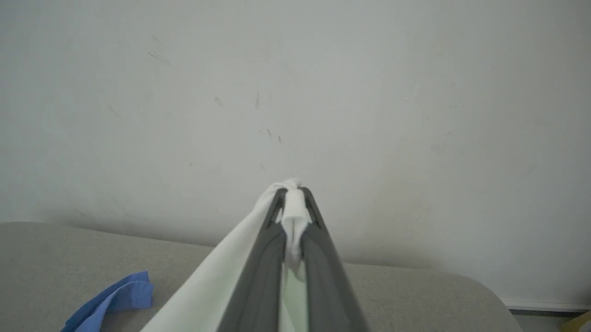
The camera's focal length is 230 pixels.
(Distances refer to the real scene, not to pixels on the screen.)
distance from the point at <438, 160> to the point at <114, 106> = 54.2 centimetres
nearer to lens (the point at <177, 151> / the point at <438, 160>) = The point at <438, 160>
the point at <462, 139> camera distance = 33.6 centimetres
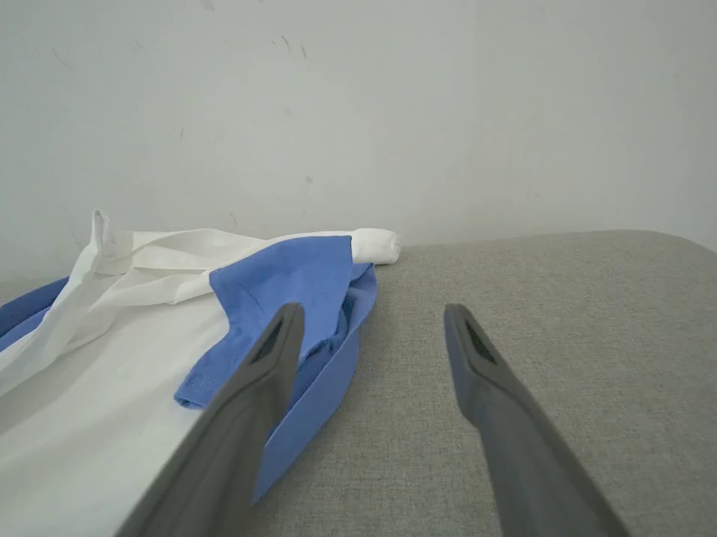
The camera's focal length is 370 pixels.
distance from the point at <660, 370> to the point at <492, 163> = 33.4 centimetres
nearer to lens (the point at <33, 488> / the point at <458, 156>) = The point at <33, 488>
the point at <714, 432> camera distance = 17.9 centimetres
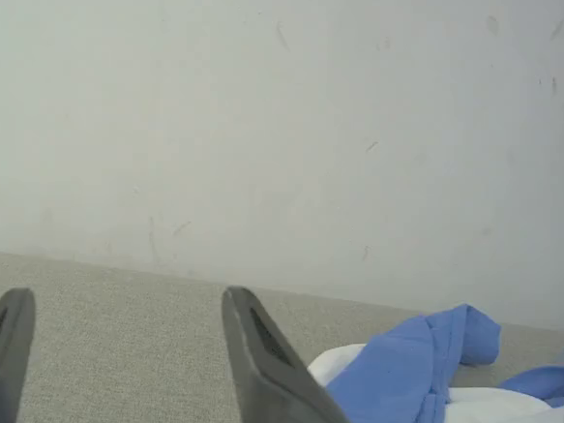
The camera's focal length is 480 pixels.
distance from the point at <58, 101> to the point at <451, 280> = 52.4 centimetres
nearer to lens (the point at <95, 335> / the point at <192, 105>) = The point at <95, 335>
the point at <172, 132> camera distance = 55.6 centimetres
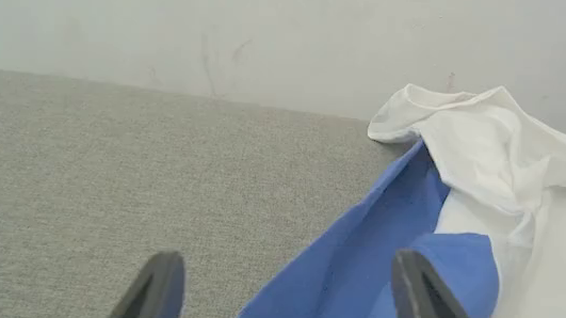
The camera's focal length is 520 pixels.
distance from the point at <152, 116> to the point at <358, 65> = 26.2 centimetres
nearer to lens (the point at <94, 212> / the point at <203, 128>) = The point at <94, 212>
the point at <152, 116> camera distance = 39.1 centimetres
